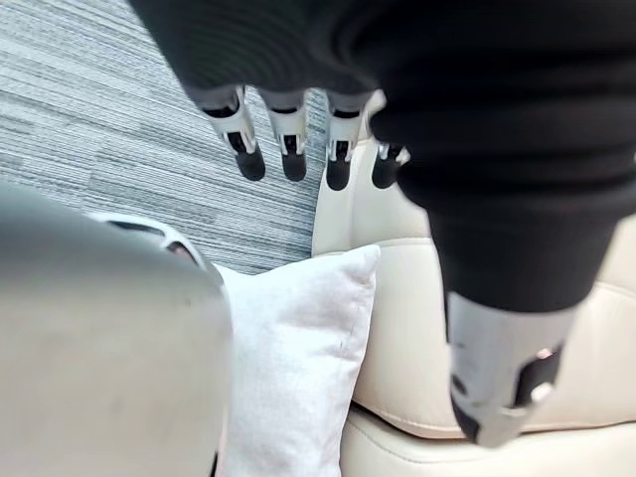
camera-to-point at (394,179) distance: 17.3cm.
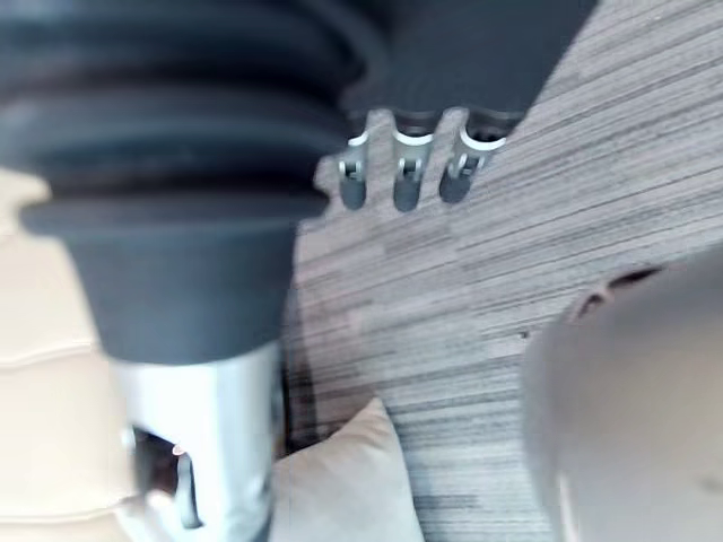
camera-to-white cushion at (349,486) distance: 44.8cm.
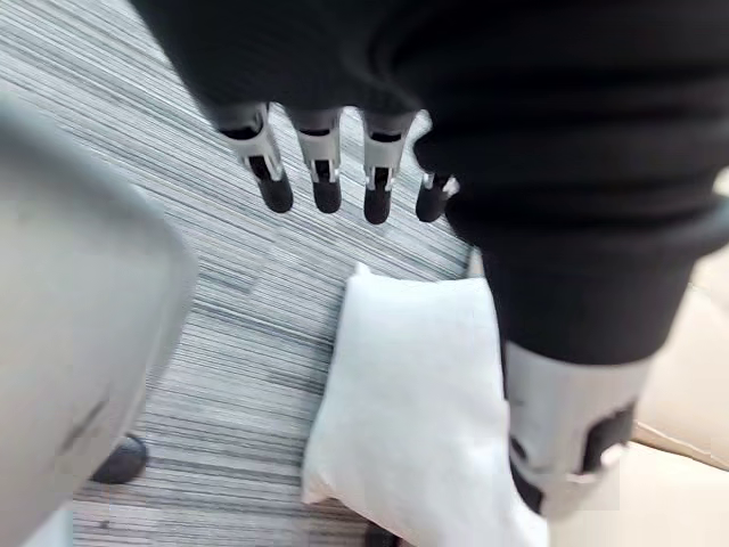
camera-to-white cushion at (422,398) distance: 45.1cm.
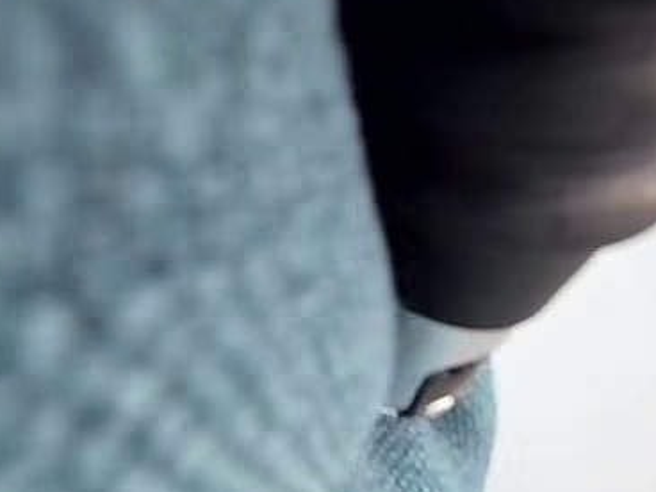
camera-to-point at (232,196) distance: 4.8cm.
